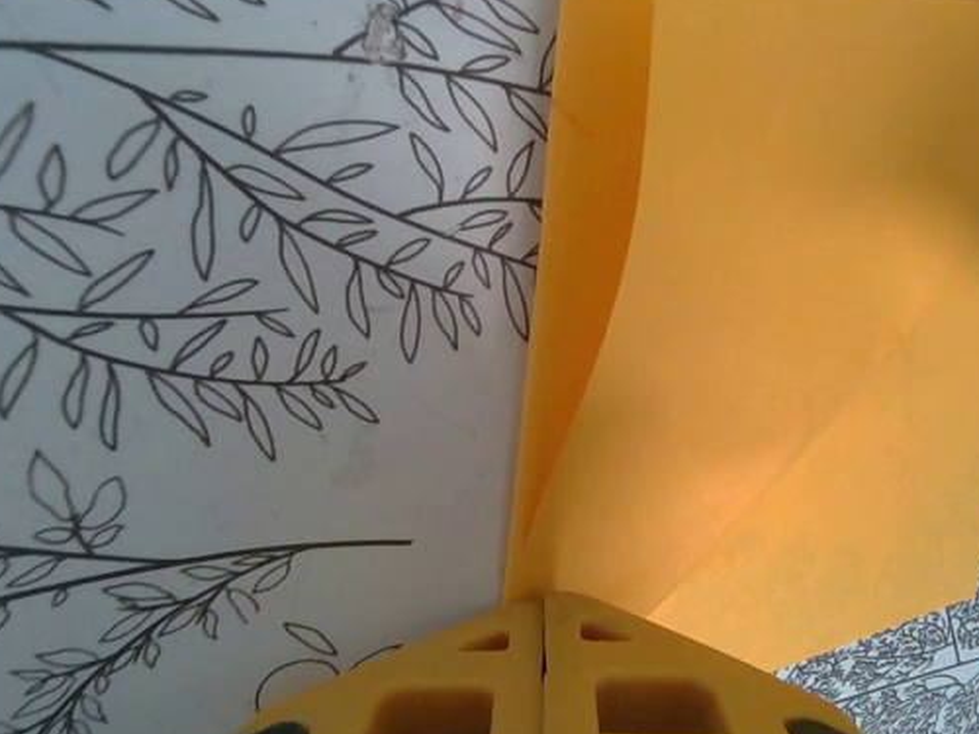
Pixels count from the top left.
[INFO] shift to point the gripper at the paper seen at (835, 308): right 1.4 in, up 1.4 in
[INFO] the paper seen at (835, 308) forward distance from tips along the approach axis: 0.8 in
